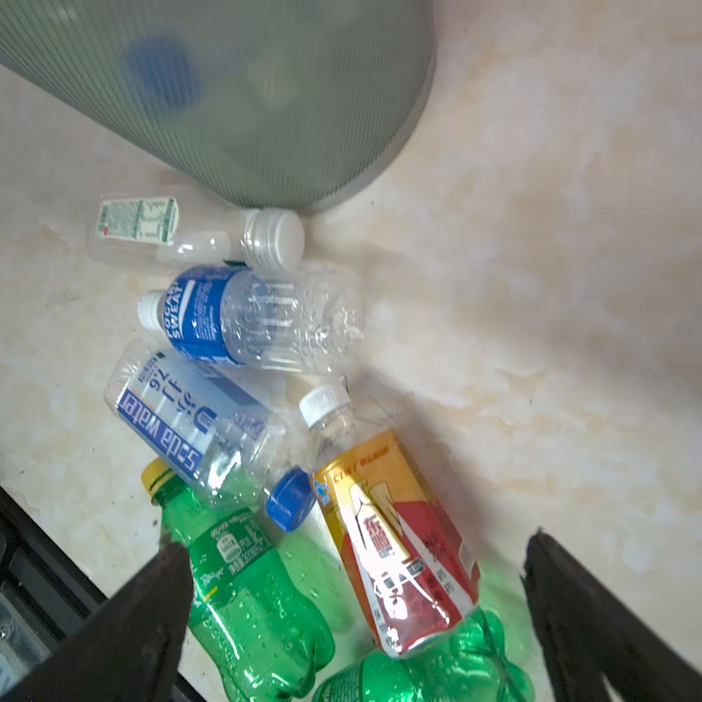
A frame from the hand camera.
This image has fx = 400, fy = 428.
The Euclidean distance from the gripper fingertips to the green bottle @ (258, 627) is 16.9 cm.
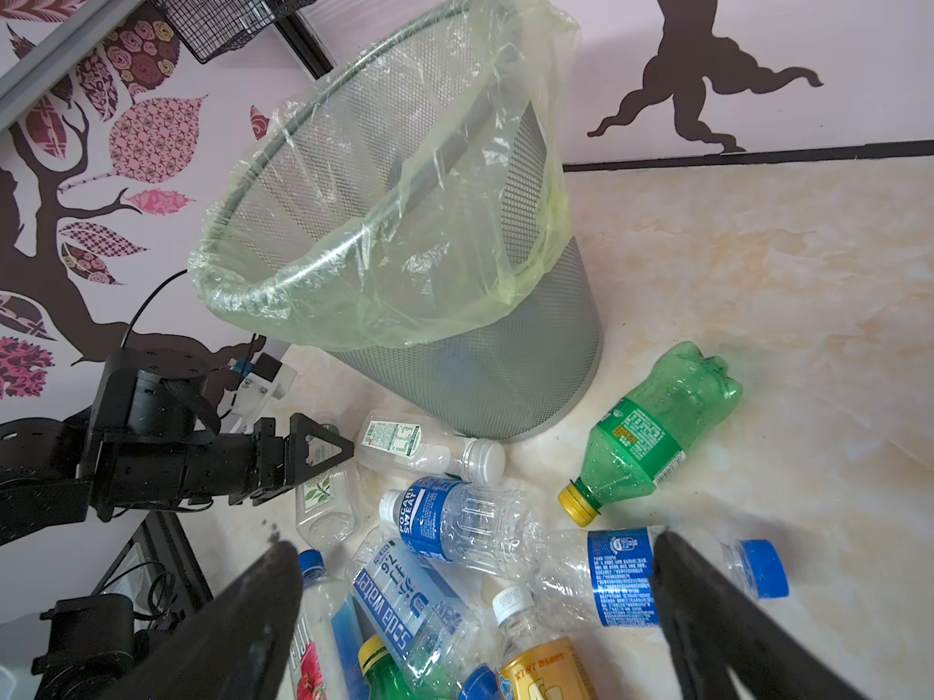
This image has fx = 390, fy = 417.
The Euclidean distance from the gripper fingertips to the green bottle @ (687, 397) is 25.9 cm.
